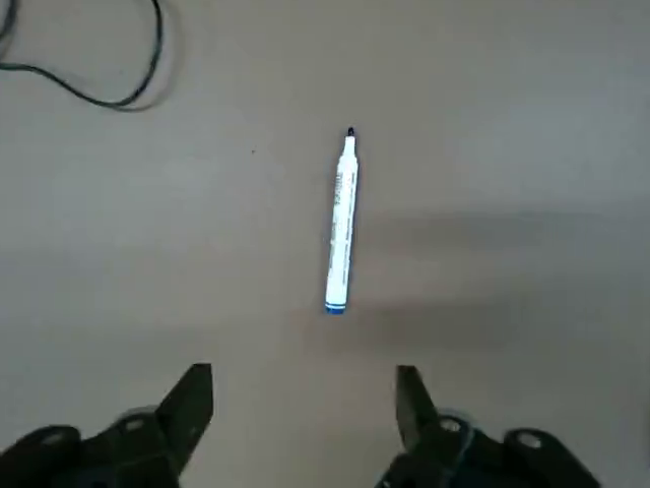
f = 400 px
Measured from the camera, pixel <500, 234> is 29.8 cm away.
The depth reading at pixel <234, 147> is 29.5 cm.
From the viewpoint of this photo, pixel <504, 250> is 29.9 cm away.
